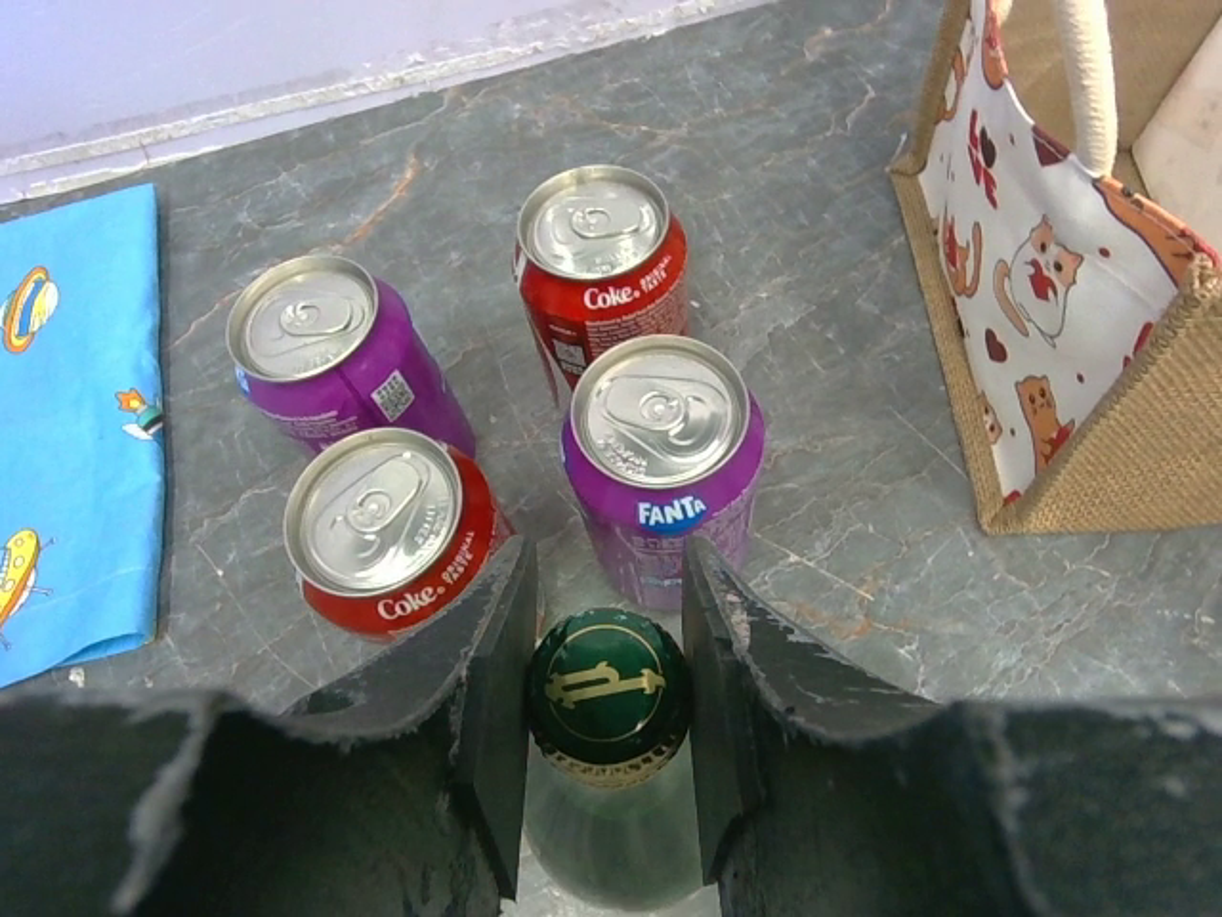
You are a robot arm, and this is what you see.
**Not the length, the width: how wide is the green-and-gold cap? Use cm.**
roughly 2.6 centimetres

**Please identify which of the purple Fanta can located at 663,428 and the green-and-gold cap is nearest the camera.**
Going with the green-and-gold cap.

